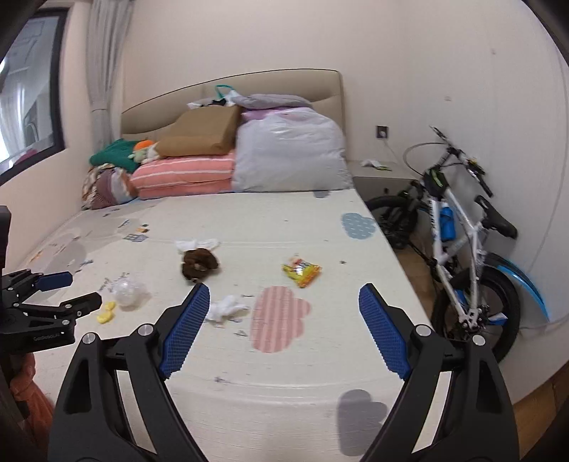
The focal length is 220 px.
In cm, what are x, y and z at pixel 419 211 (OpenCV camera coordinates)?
(79.2, -9.6, 110.3)

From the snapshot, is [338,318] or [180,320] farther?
[338,318]

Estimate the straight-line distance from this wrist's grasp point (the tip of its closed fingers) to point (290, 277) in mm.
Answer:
358

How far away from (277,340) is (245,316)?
0.278 ft

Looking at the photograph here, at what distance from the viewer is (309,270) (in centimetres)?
46.6

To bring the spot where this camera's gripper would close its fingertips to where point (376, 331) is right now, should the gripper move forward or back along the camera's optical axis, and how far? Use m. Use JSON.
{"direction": "back", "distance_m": 0.044}

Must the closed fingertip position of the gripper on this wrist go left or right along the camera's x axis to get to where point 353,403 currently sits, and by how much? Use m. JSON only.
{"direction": "right", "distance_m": 0.095}

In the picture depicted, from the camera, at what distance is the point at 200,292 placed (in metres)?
0.100

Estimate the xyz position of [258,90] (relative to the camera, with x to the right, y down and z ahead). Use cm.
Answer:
(-16.0, -84.2, 113.5)

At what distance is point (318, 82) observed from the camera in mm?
1099

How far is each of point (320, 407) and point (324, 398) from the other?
14 millimetres

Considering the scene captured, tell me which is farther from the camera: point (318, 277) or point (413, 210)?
point (413, 210)

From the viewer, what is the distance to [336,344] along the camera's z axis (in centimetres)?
31.7

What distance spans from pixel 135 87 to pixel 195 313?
6.567 feet

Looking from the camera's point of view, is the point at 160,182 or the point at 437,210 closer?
the point at 437,210

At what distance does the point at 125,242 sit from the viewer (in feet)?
1.970

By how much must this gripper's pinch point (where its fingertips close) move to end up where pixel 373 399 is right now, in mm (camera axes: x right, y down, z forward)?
(124, 205, 89)

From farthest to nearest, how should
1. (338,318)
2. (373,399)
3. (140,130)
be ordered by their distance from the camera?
(140,130) → (338,318) → (373,399)

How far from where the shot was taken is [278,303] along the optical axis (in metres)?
0.416

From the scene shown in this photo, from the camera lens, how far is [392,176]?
113.9cm

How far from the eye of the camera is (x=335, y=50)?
3.388 feet

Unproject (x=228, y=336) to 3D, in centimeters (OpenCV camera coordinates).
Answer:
(-10.0, 19.2, 34.8)

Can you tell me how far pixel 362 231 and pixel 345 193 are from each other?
0.299m

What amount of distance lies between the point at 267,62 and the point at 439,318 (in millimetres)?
1695

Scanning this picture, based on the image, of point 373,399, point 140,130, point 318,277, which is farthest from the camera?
point 140,130

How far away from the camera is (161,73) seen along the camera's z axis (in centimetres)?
115.3

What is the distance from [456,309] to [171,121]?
193.7cm
